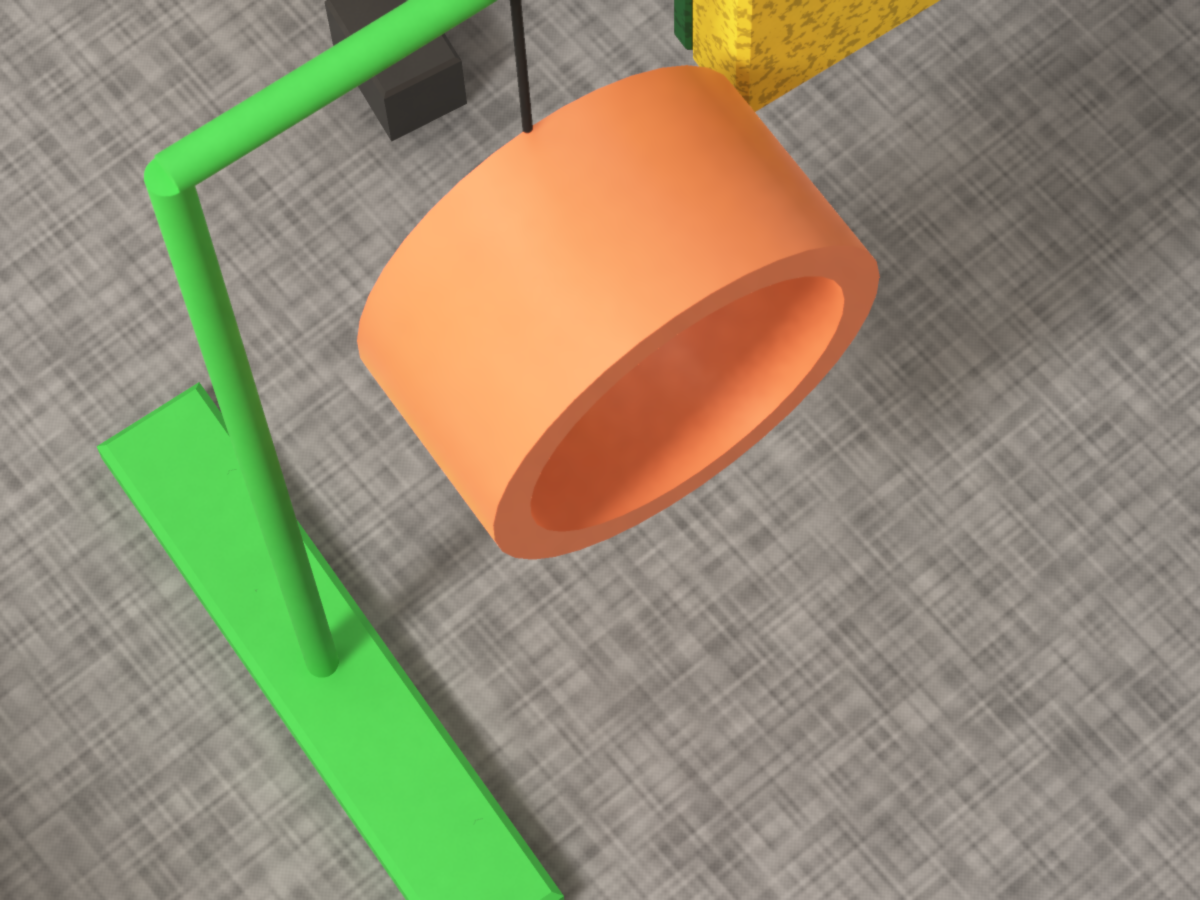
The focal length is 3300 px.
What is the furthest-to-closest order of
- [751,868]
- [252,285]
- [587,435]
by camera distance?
[252,285], [751,868], [587,435]

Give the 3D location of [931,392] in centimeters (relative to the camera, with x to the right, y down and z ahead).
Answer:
(8.3, -1.4, 82.4)

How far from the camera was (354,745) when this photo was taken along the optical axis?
78.0 centimetres

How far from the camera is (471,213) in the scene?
62.1 centimetres

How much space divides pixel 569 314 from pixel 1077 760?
0.234 meters

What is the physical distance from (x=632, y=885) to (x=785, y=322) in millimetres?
165

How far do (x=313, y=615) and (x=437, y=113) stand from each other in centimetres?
16.5

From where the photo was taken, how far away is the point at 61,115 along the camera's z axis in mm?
860

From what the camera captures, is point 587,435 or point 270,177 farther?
point 270,177

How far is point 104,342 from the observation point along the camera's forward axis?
2.739 ft

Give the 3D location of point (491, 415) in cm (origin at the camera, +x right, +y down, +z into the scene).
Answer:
(-2.0, -0.7, 62.2)

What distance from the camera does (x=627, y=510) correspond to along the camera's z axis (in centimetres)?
68.0

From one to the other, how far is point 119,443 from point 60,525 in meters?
0.026

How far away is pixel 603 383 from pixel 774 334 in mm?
79

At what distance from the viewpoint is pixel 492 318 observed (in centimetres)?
61.9

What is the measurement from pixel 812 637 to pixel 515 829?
0.088 meters

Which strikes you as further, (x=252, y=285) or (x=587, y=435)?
(x=252, y=285)

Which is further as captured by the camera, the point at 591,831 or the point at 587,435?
the point at 591,831

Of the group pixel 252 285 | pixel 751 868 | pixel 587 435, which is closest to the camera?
pixel 587 435

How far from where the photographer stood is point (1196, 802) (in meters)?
0.782

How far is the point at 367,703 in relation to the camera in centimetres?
78.4

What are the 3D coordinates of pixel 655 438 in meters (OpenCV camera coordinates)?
(0.012, -0.002, 0.689)

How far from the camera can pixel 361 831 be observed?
775mm
